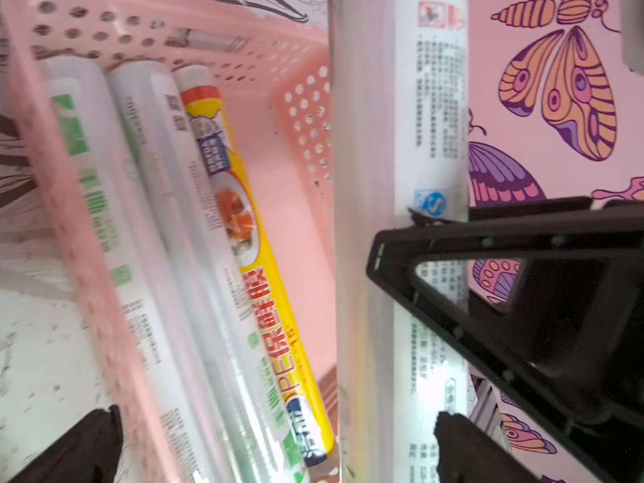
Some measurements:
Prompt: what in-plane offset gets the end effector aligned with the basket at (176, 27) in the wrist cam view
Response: Left 6.2 cm and up 10.1 cm

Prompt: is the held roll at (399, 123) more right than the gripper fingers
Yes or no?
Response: Yes

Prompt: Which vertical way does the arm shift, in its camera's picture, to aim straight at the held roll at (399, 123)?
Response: Up

